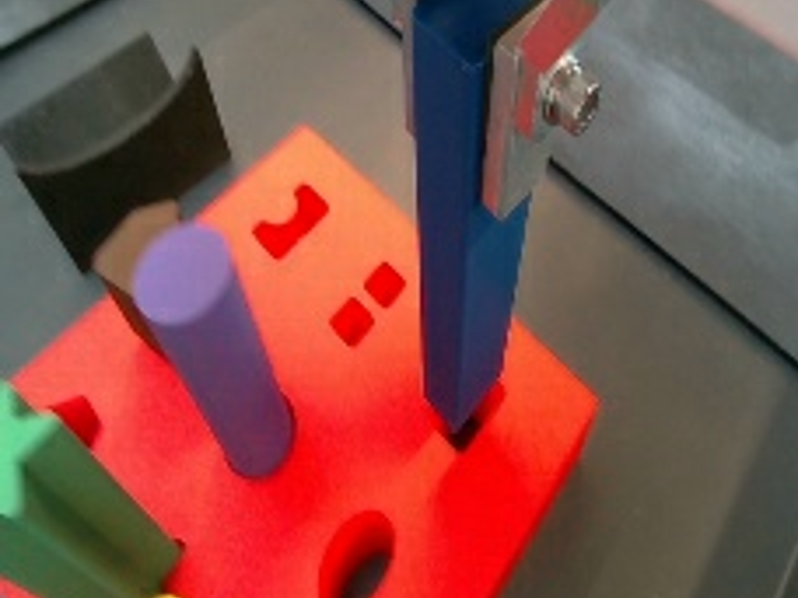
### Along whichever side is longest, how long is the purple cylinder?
10 cm

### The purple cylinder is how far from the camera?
18 cm

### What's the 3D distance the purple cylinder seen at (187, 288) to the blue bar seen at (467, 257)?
10 cm

